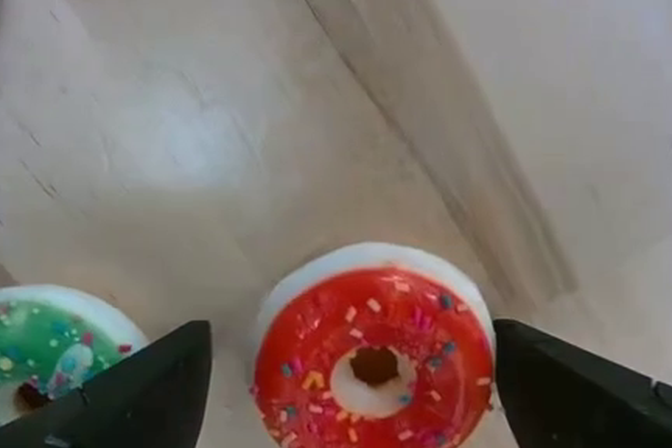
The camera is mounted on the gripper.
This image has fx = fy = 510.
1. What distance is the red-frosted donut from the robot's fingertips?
0.4 inches
